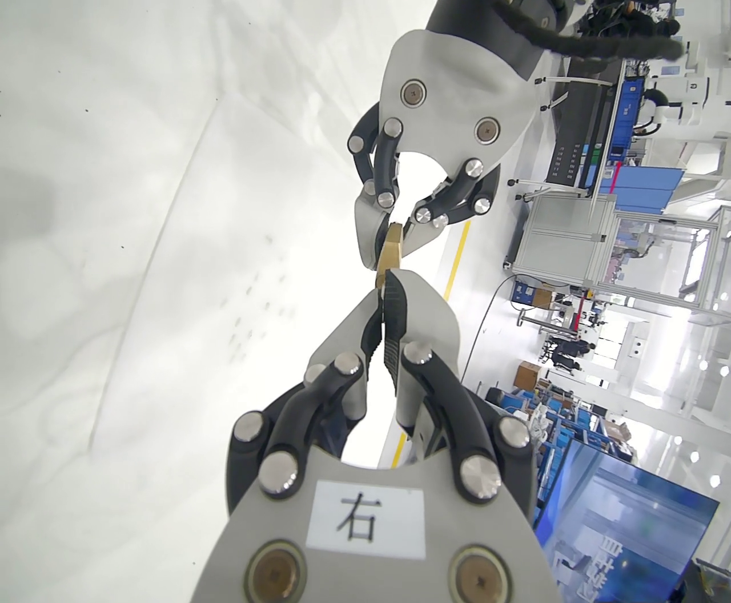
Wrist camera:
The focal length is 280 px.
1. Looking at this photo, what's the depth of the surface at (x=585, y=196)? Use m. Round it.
2.3
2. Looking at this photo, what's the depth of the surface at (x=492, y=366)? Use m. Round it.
3.6
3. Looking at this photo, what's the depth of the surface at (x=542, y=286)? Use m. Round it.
3.1
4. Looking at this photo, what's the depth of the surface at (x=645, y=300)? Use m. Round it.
2.3
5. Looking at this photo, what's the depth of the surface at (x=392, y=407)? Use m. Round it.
0.5
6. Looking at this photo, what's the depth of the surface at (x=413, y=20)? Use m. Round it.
0.3
